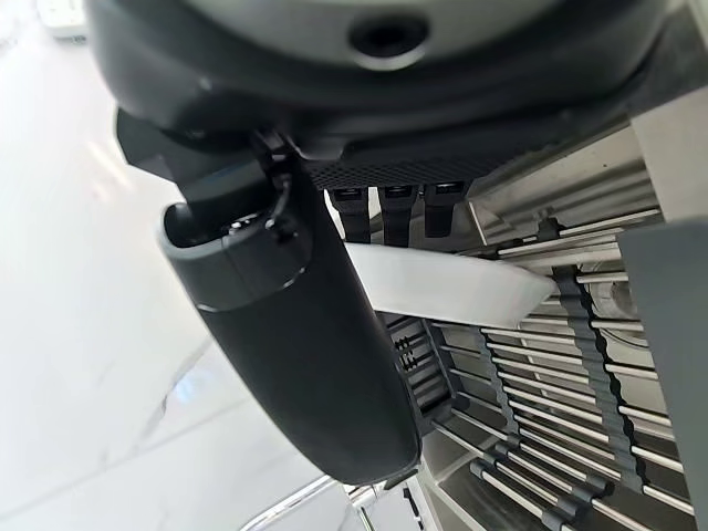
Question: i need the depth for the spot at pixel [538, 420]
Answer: roughly 29.1 centimeters

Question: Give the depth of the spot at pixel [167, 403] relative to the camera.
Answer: roughly 45.4 centimeters

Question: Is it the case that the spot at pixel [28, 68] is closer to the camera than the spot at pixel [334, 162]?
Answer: no

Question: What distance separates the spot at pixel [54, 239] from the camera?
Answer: roughly 43.3 centimeters

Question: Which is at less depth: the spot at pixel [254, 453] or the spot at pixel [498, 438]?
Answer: the spot at pixel [498, 438]

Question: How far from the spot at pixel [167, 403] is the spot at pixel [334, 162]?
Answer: roughly 50.3 centimeters

